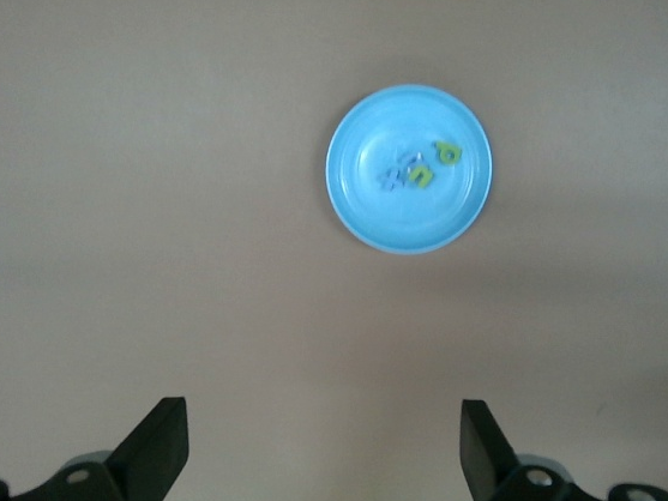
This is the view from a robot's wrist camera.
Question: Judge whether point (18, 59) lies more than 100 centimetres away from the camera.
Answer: No.

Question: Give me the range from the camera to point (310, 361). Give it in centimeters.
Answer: 64.0 centimetres.

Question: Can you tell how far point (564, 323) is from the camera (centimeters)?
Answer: 60.9 centimetres.

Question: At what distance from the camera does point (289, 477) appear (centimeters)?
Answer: 68.0 centimetres.

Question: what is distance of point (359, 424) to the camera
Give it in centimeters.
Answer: 65.6 centimetres.

